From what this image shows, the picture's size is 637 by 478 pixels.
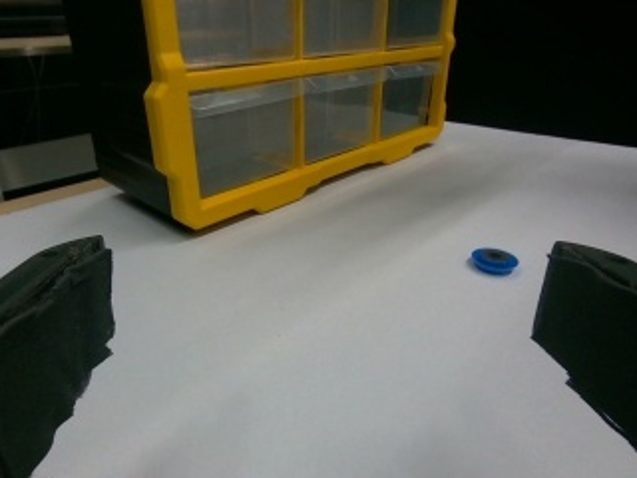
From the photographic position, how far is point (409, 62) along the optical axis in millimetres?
484

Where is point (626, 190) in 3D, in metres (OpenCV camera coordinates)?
(0.294, -0.047, 0.438)

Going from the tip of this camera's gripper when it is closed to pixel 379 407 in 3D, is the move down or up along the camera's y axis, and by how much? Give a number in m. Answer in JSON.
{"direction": "down", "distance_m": 0.066}

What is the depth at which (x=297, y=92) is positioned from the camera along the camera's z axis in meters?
0.366

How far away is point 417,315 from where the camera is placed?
0.827ft

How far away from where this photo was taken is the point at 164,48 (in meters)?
0.269

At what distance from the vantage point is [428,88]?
54.5 centimetres

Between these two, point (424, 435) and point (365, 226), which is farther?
point (365, 226)

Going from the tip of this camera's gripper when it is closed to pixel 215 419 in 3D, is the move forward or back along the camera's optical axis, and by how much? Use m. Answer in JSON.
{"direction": "forward", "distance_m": 0.069}

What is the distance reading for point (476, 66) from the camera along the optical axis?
32.10 inches

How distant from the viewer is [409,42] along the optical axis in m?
0.480

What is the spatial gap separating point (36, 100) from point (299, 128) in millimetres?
1710

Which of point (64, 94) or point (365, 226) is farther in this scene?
point (64, 94)

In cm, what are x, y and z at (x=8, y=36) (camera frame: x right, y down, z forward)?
(-98.4, -64.4, 128.7)

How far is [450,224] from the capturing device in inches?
14.38

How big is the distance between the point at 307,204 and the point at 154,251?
0.484ft

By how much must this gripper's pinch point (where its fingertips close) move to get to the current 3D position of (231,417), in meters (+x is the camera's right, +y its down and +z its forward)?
(-0.038, 0.069, 0.070)

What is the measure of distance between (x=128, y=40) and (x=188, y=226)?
0.469ft

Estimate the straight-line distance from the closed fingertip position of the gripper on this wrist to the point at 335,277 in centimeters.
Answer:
17.3

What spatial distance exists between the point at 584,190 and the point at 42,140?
1.886 m

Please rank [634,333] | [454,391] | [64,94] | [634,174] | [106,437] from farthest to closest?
[64,94] > [634,174] > [454,391] > [106,437] > [634,333]

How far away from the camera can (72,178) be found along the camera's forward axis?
1738 mm

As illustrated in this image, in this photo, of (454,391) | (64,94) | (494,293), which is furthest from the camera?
(64,94)

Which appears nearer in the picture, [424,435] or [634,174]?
[424,435]

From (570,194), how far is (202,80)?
13.91 inches

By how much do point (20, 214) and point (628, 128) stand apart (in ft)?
2.681

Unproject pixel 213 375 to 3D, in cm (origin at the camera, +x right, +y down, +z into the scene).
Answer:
(-5.1, 6.6, 20.5)
